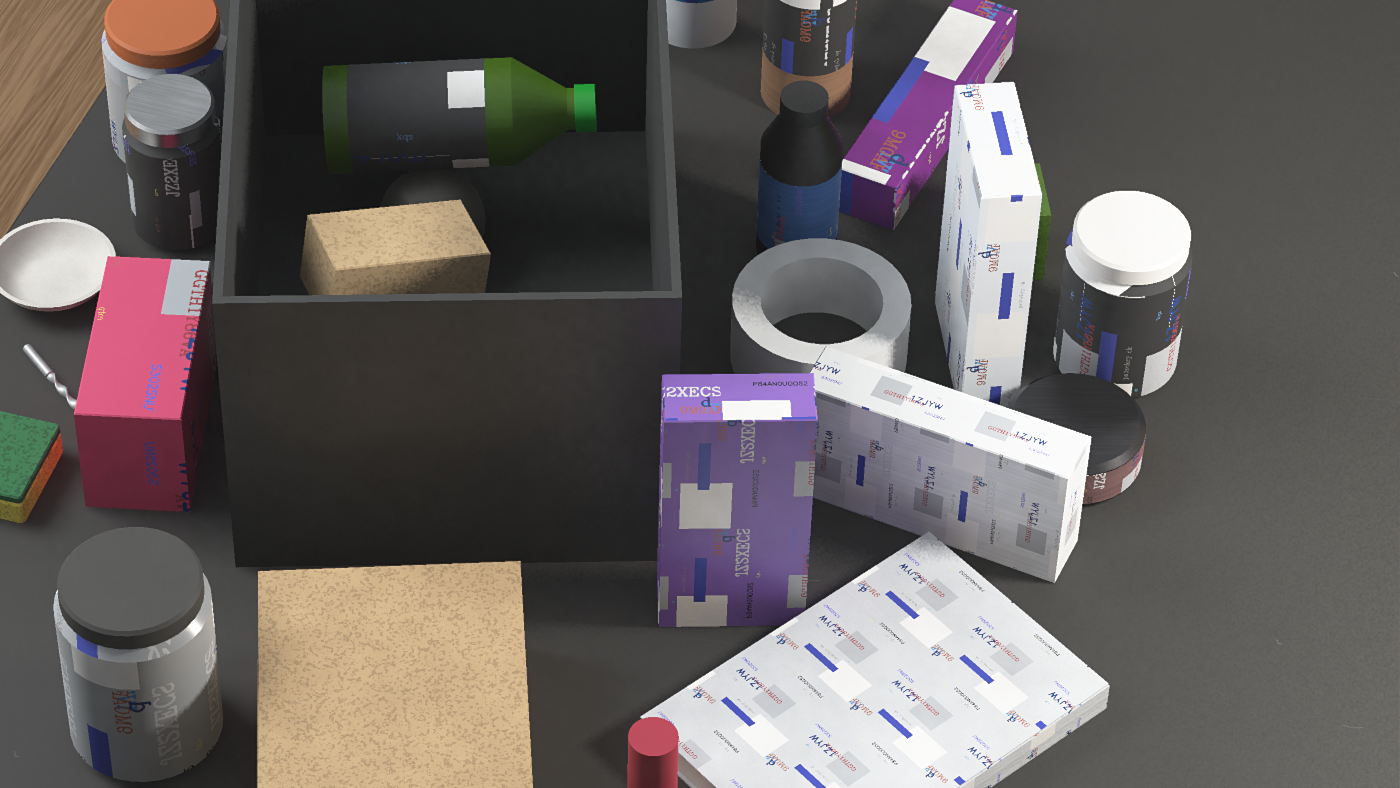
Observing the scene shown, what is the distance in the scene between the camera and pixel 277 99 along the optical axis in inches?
104.17

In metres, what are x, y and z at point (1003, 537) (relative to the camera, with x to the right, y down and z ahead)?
(0.179, 0.085, 2.409)

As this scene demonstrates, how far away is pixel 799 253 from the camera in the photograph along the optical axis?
2.538 m

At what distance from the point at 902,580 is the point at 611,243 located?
0.347 metres

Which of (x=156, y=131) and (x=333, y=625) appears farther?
(x=156, y=131)

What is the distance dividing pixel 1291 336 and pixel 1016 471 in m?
0.287

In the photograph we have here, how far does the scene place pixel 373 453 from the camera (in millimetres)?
2345

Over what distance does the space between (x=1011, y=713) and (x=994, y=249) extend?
0.282 m

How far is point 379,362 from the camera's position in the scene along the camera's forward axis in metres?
2.291

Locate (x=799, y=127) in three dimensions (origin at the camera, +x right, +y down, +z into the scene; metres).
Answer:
(0.061, -0.165, 2.518)

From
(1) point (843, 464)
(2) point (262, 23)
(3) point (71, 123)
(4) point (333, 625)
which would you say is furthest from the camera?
(3) point (71, 123)

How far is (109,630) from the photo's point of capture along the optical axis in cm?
220.5

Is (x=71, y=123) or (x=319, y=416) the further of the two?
(x=71, y=123)

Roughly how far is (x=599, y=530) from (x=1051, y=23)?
0.579 meters

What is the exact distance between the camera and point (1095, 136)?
2.691 m

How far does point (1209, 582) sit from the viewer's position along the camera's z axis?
2.420 metres

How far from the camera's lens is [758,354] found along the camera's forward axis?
8.163 feet
